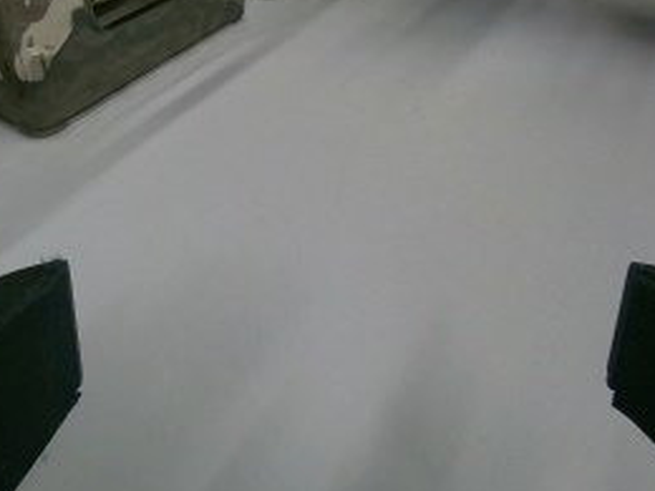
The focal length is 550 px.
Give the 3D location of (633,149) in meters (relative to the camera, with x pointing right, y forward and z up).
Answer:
(0.147, 0.272, 0.046)

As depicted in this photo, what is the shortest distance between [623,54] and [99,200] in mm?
319

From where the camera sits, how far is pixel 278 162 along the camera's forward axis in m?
0.23

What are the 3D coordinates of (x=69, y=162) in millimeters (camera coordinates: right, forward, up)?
(-100, 205, 32)

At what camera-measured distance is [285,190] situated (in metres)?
0.21

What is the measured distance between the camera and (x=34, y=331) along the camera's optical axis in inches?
2.88

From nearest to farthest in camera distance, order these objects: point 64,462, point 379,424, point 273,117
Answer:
1. point 64,462
2. point 379,424
3. point 273,117

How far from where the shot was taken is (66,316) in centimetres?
8.1

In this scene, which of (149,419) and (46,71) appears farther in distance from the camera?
(46,71)

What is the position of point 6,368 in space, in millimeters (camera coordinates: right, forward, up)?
(-41, 67, -16)

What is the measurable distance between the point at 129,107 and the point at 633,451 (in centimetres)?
22.4

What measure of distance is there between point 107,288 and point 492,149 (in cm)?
17.8

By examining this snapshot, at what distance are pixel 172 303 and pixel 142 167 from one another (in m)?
0.07

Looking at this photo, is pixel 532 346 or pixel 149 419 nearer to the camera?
pixel 149 419

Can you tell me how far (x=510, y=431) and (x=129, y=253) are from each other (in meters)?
0.13

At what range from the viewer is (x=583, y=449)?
6.33 inches

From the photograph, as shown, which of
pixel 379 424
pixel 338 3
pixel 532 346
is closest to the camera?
pixel 379 424

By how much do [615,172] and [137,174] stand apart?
21.1 cm

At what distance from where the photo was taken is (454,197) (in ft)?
0.75

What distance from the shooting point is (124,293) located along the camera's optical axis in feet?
0.56

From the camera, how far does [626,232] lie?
0.753ft

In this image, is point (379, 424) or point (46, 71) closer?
point (379, 424)

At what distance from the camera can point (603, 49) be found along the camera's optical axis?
0.34m
